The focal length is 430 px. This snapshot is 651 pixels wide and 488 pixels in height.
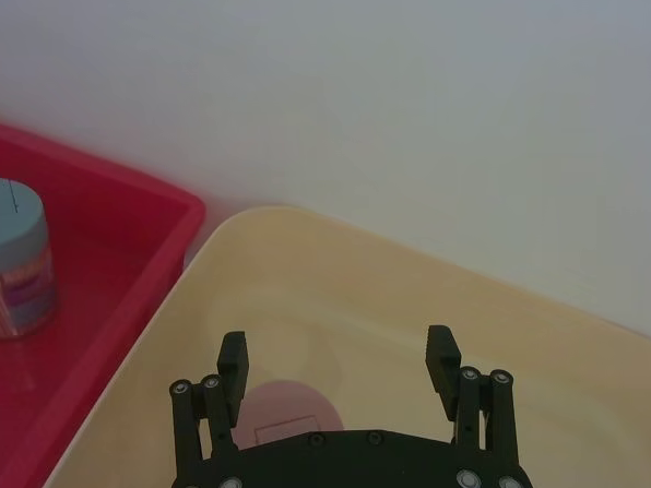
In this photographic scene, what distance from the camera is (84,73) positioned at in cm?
26.1

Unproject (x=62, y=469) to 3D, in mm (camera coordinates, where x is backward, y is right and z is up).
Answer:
(-142, -89, -77)

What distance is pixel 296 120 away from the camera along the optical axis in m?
0.251

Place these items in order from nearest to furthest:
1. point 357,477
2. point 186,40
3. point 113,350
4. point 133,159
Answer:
point 357,477 < point 113,350 < point 186,40 < point 133,159

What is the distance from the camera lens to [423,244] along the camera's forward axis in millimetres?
285

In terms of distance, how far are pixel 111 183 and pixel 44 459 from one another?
0.163 m

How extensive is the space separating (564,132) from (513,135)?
0.024m

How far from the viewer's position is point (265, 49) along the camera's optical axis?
22.8 cm

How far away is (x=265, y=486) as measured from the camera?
0.095 meters

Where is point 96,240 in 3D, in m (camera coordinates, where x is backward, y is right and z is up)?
(-0.290, -0.157, 0.002)

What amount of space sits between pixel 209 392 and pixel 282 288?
0.182 meters

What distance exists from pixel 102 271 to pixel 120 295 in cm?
2.3

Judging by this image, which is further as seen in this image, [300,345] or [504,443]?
[300,345]

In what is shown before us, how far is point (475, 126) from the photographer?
0.229m

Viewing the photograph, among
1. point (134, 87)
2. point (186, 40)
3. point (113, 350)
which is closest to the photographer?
point (113, 350)

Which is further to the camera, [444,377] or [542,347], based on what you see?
[542,347]

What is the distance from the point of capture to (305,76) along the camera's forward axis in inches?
9.16

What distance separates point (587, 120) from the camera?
21.5cm

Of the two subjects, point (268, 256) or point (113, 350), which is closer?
point (113, 350)

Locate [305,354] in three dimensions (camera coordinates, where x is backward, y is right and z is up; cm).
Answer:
(-29.1, -1.4, -7.5)

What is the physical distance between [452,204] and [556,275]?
0.086 metres

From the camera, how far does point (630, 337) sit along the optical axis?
0.949 feet

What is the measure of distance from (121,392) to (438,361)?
0.130m
